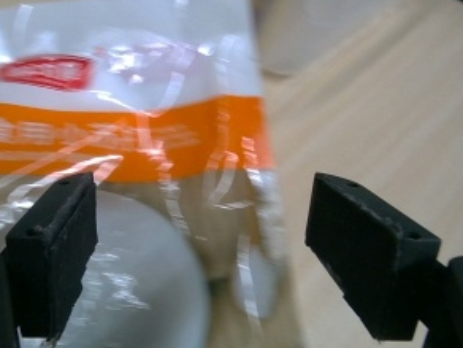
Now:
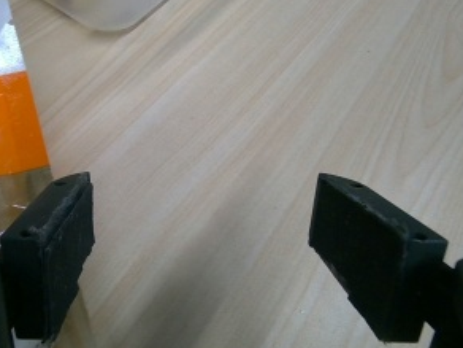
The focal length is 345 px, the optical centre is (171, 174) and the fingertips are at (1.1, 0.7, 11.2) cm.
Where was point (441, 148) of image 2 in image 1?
out of view
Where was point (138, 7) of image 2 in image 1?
[295, 57]
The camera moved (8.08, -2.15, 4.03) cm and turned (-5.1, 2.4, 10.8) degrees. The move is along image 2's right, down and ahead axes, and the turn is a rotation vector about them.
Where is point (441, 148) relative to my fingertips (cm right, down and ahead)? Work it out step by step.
In image 1: out of view, so can't triangulate
Depth ≈ 17.7 cm
Right of the camera ≈ 14.1 cm
Down from the camera ≈ -1.3 cm
From the fingertips = (right, down, depth) - fingertips = (14.1, -1.3, 17.7) - (1.1, 0.7, 11.2) = (13.0, -2.0, 6.5) cm
Between the fingers? no
